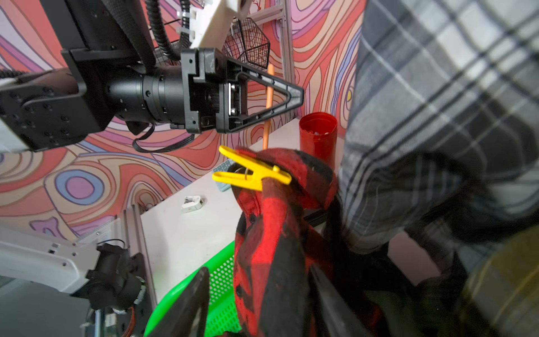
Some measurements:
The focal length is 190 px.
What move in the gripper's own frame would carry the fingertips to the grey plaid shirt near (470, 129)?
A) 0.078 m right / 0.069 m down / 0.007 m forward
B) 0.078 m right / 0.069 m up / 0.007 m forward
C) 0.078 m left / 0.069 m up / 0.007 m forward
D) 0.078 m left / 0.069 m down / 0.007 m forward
B
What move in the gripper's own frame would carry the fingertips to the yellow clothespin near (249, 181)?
0.009 m left / 0.016 m up / 0.061 m forward.
